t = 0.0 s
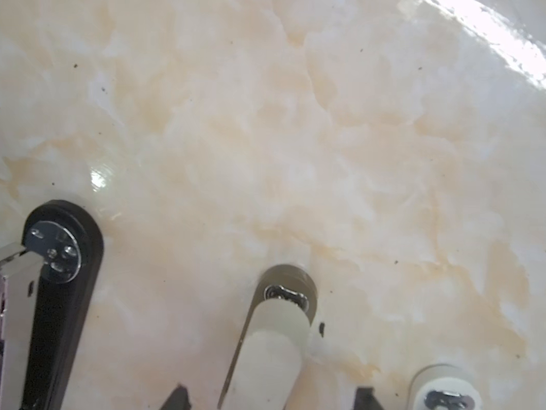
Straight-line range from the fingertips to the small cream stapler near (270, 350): 2.7 cm.
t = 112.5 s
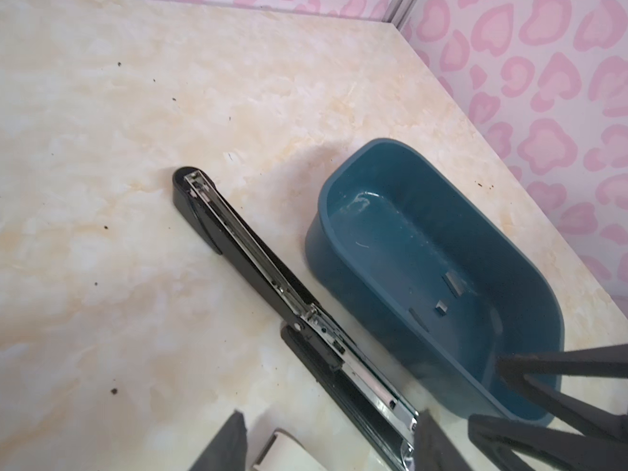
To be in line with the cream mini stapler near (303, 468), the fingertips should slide 1.3 cm left.
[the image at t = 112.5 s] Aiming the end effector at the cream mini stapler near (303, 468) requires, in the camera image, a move down.
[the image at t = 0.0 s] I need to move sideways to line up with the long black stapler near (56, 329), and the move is 10.4 cm left.
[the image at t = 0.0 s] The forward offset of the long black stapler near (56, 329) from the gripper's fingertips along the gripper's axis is 6.8 cm.
